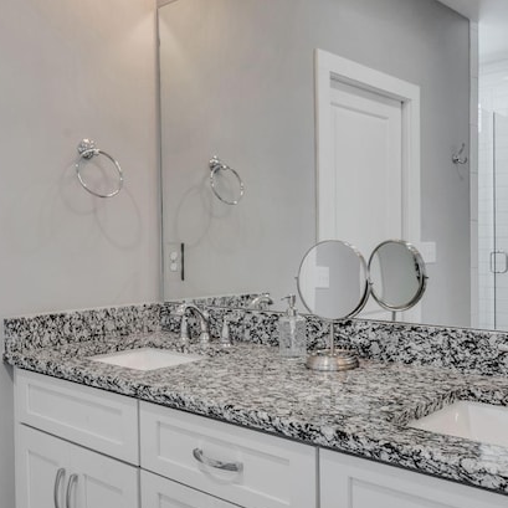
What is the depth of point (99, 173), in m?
2.10
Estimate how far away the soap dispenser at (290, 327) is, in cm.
182.0
